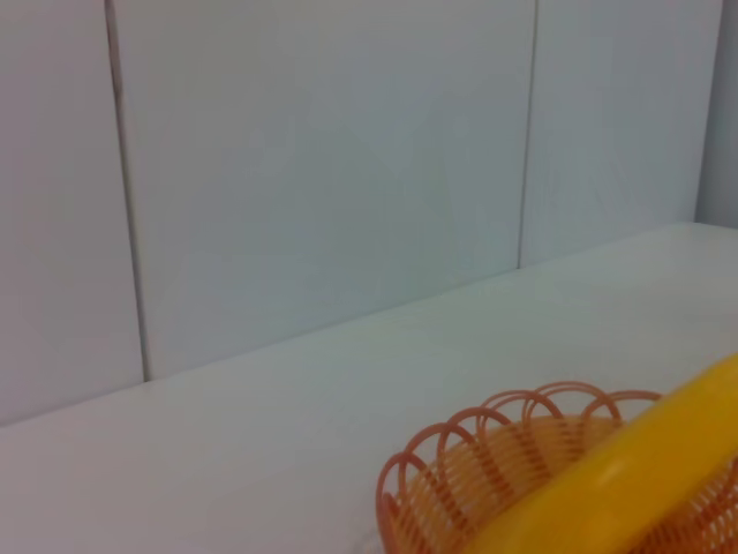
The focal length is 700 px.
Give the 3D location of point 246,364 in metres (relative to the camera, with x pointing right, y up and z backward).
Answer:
(-0.080, -0.058, -0.488)

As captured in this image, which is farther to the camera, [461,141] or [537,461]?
[461,141]

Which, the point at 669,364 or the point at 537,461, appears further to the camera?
the point at 669,364

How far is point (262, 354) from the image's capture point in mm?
501

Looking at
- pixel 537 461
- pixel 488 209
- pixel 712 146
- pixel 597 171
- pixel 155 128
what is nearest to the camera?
pixel 537 461

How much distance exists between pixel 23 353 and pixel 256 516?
0.572 ft

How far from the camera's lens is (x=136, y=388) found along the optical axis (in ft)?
1.483

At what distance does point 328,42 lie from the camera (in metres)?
0.478

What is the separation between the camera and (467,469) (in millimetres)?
288

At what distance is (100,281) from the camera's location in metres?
0.419

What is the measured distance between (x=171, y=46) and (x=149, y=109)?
0.038 metres

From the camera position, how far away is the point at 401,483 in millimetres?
267

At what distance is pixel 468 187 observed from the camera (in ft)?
2.020

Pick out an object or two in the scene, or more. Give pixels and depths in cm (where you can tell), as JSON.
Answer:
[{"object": "basket", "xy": [461, 473], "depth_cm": 28.6}, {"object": "pale panelled wall", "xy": [324, 173], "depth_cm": 50.6}, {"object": "banana", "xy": [657, 463]}]

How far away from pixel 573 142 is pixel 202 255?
417mm

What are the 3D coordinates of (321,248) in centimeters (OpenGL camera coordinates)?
(-3.0, 2.4, -52.3)

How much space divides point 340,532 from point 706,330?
14.65 inches

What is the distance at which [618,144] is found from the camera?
29.98 inches
